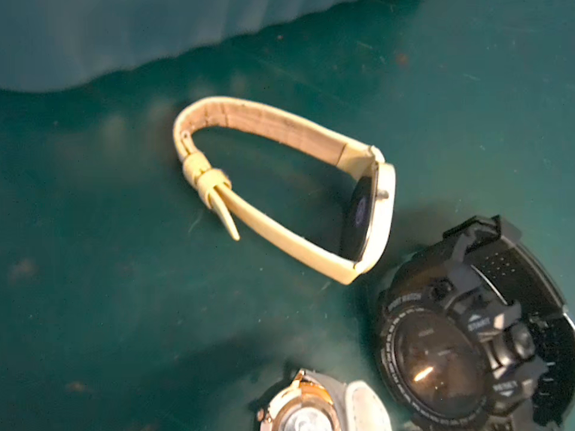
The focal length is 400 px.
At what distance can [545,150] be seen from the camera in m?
0.191

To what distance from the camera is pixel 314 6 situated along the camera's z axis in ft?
0.503

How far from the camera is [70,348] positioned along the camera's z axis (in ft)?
0.403

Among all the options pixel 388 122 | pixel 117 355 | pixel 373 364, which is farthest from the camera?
pixel 388 122

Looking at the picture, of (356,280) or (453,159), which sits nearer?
(356,280)

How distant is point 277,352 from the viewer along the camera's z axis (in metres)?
0.138

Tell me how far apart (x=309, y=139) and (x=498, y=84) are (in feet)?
0.349

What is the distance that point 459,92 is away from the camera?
0.609 feet

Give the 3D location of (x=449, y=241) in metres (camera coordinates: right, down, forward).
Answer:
(0.055, 0.009, 0.135)

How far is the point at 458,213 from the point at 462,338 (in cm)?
6.7

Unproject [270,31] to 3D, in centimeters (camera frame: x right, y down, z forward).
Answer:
(-0.7, -6.5, 16.7)

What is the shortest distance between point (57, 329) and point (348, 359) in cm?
9.9

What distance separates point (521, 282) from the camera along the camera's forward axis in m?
0.130

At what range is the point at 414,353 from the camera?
13.1 centimetres

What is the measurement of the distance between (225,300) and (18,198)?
73 millimetres

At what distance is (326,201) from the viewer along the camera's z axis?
0.514 ft
